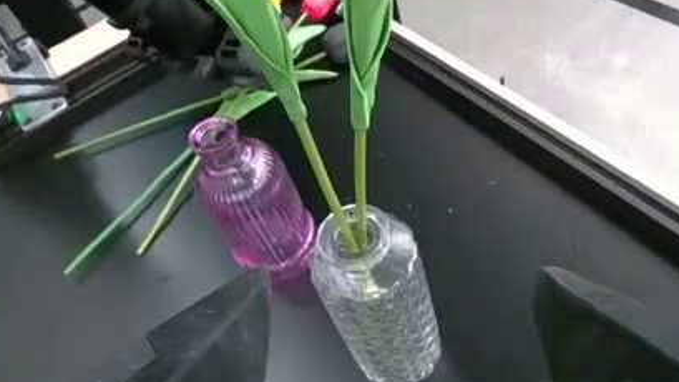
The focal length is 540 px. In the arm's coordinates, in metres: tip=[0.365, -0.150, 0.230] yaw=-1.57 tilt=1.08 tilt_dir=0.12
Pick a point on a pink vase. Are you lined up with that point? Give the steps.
Pink vase: pixel (246, 198)
Spot straight below the gripper: below the image
Error right in the image ≈ -0.118 m
Error up in the image ≈ 0.164 m
Image right, in the arm's axes = (cos(yaw), sin(yaw)) = (cos(-1.57), sin(-1.57)) = (0.001, -1.000)
Image up, in the arm's axes = (-sin(yaw), cos(yaw)) = (1.000, 0.001)
Move = error right × image right + error up × image up = -0.118 × (0.001, -1.000) + 0.164 × (1.000, 0.001) = (0.164, 0.118) m
Target = tip + move = (0.365, -0.150) + (0.164, 0.118) = (0.529, -0.032) m
Length of the move = √(0.164² + 0.118²) = 0.202 m
Lined up (within 0.02 m)? 0.202 ≥ 0.02, so no
